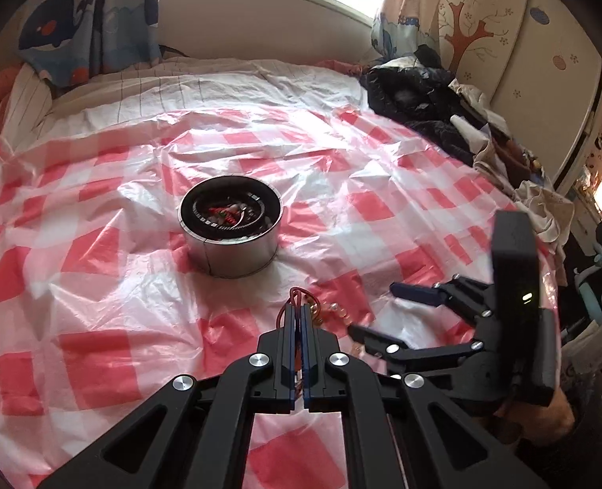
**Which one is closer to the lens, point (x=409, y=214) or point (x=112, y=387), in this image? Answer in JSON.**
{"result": "point (x=112, y=387)"}

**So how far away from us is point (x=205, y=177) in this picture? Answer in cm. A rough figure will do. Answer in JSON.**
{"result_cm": 29}

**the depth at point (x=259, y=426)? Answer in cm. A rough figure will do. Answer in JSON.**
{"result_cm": 14}

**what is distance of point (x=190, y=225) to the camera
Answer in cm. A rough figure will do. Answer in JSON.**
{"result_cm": 20}

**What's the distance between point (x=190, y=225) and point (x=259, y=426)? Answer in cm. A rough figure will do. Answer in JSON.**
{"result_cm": 18}

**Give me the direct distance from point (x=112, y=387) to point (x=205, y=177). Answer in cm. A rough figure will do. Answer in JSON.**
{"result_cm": 26}

